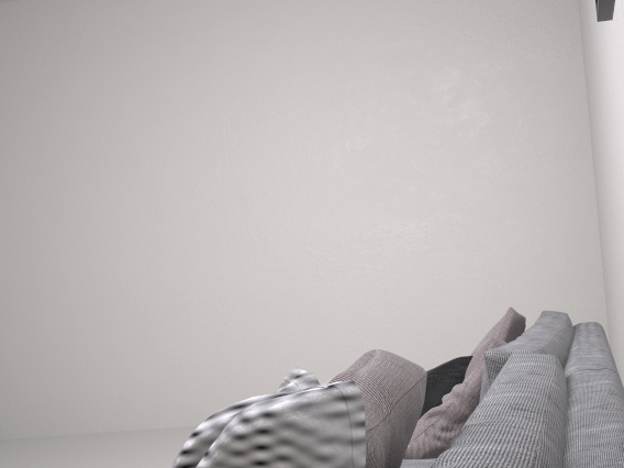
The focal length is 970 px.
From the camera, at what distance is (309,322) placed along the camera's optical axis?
22.6ft

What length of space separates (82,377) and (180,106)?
2102mm

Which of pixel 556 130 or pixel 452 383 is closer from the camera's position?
pixel 452 383

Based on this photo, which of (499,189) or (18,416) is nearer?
(499,189)

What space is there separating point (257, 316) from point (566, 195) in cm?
233

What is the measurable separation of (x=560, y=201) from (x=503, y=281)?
0.67 metres

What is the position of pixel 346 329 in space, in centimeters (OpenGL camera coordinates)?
(24, -67, -682)

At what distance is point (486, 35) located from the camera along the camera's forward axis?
261 inches

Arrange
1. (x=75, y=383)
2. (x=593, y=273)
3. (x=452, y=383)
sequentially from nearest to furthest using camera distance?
(x=452, y=383), (x=593, y=273), (x=75, y=383)

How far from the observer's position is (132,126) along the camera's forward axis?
23.9 ft

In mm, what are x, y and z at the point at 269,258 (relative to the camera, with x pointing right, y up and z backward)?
(-293, -177, -6992)

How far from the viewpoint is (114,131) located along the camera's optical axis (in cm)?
733

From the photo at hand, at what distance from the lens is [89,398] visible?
24.1 ft

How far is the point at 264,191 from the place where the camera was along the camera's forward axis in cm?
701

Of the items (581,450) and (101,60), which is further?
(101,60)

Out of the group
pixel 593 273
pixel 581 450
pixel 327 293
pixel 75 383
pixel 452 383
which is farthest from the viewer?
pixel 75 383

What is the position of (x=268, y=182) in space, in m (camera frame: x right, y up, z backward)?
(-0.30, 0.36, -7.01)

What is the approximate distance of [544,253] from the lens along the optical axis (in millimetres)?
6463

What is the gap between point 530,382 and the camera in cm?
139

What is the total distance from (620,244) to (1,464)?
14.6 feet

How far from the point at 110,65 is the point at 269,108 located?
4.09 feet

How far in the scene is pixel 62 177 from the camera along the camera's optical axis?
7.44m

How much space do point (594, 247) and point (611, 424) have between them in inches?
213
